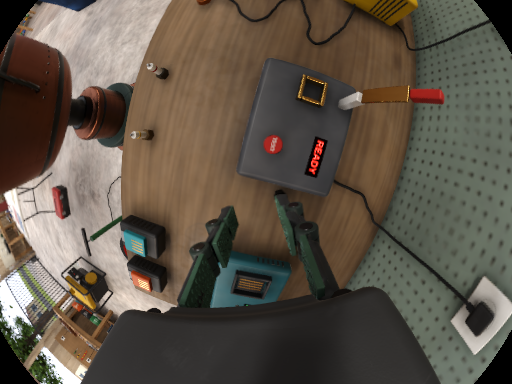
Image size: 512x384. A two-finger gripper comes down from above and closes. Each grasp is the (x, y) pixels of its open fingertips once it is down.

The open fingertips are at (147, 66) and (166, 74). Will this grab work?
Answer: Yes

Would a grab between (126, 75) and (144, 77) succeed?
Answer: No

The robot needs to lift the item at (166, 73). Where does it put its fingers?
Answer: [[145, 80], [168, 59]]

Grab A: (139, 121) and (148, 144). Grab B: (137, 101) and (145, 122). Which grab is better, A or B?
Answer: A

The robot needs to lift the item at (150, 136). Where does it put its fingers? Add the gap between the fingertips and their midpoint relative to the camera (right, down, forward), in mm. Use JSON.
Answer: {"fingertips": [[133, 146], [150, 123]], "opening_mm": 59, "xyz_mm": [-216, -107, 271]}

